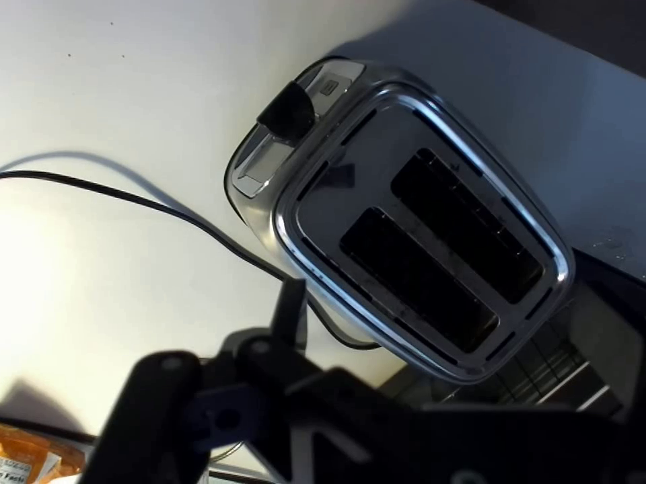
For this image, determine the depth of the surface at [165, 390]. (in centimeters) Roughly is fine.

about 10 centimeters

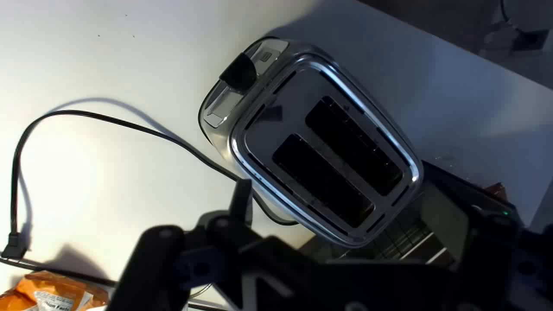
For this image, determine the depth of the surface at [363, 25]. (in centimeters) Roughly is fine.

about 48 centimeters

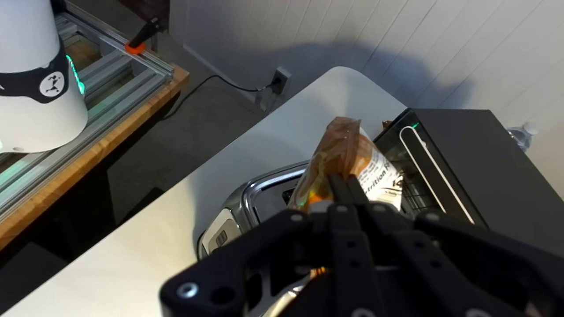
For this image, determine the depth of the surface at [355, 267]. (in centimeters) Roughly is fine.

about 9 centimeters

